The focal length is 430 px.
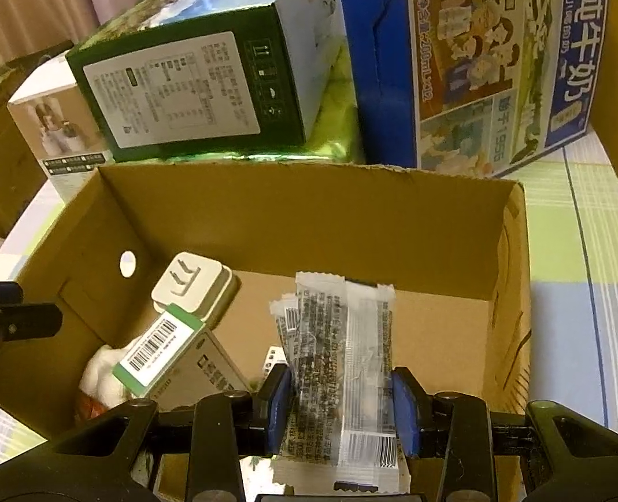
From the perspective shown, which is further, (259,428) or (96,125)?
(96,125)

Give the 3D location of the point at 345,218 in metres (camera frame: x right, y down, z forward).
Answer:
(0.026, -0.024, 0.311)

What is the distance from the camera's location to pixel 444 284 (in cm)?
33.6

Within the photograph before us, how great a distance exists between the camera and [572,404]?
0.867 feet

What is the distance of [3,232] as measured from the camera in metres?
1.036

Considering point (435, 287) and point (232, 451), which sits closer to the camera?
point (232, 451)

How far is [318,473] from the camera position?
4.81 inches

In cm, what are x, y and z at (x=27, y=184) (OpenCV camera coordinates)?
(-87.4, -21.3, 112.7)

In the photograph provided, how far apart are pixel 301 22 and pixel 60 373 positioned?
0.351 meters

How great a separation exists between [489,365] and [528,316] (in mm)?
117

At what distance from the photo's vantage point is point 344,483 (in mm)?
120

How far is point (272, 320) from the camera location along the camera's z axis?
1.198 ft

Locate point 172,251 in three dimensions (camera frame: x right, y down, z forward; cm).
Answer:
(-13.4, -0.1, 41.2)

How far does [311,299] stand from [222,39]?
0.754 feet

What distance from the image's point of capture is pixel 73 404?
32.3cm

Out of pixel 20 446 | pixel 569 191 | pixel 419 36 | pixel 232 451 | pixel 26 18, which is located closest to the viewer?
pixel 232 451

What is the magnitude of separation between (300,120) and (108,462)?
308mm

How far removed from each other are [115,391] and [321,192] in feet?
0.693

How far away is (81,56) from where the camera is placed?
12.33 inches

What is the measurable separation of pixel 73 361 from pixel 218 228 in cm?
17.5

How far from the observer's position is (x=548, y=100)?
1.263ft

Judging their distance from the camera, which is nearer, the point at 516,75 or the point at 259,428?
the point at 259,428

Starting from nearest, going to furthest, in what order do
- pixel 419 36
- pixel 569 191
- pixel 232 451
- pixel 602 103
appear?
pixel 232 451 < pixel 419 36 < pixel 569 191 < pixel 602 103
